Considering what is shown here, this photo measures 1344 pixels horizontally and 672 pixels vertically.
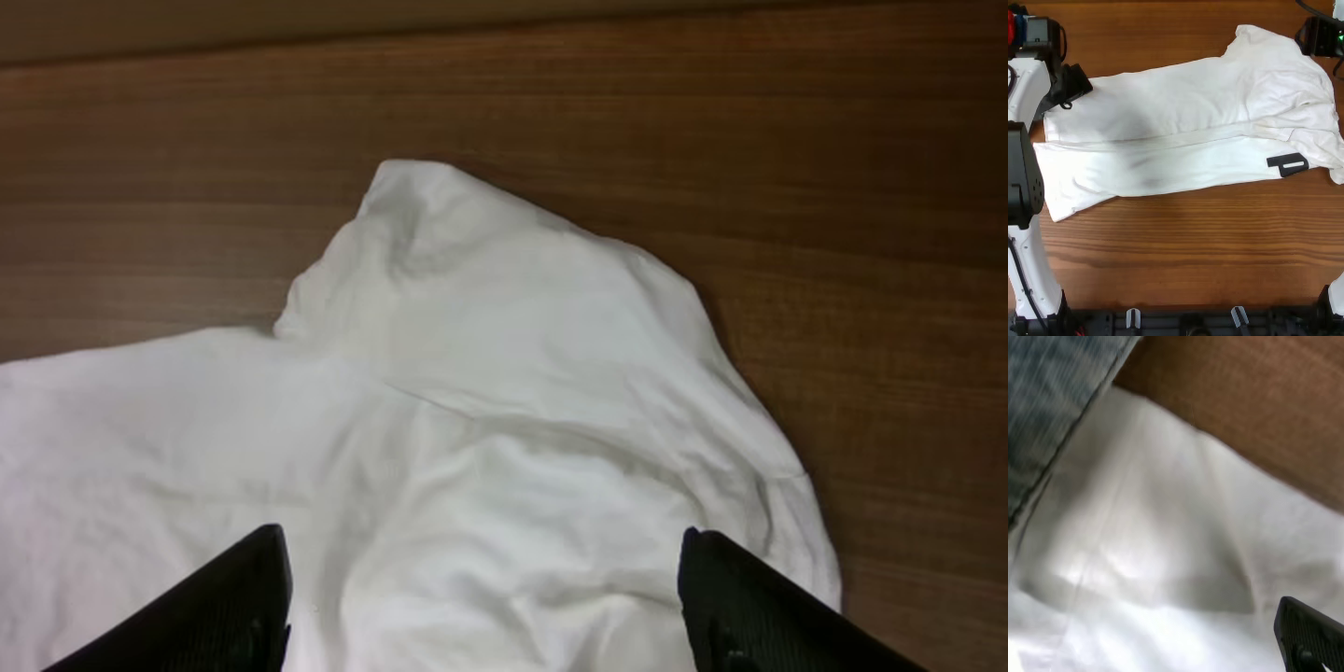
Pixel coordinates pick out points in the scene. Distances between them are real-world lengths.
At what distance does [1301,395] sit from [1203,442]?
3.9 centimetres

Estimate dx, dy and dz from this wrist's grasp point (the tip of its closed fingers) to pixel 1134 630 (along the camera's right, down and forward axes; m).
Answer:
(-0.002, 0.017, 0.027)

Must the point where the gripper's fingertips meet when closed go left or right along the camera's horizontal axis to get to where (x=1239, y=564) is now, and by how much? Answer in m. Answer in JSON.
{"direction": "right", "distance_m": 0.039}

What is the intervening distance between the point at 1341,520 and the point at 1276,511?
26 mm

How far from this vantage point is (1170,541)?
4.59 inches

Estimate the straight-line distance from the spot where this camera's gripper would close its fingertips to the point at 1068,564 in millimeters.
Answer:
33

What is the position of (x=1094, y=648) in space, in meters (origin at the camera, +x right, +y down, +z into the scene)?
(-0.033, 0.059, 0.119)

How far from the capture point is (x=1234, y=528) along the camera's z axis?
120 mm

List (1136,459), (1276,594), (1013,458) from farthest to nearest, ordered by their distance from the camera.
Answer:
(1276,594)
(1136,459)
(1013,458)

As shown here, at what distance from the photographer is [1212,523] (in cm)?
11.8

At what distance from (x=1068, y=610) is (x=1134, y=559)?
34 millimetres

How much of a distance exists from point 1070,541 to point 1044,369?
0.060 metres

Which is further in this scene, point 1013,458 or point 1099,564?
point 1099,564

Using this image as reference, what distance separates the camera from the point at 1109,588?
4.55 inches

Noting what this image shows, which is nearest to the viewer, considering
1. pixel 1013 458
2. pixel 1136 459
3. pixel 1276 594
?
pixel 1013 458

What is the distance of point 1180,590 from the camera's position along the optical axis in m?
0.121

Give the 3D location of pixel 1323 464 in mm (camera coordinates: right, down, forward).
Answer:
(54, -15, 121)

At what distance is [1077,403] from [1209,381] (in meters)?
0.048

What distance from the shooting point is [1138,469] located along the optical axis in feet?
0.358

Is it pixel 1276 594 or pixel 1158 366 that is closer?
pixel 1158 366

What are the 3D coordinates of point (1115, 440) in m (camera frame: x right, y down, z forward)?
(-0.022, -0.022, 0.106)

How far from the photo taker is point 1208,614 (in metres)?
0.125

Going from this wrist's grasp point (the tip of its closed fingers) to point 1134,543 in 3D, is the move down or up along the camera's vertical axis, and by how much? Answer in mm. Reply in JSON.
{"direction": "up", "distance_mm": 19}

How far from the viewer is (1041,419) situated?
8.2 cm

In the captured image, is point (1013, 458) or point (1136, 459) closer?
point (1013, 458)

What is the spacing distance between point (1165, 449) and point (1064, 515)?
0.044 meters

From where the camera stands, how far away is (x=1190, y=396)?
0.354ft
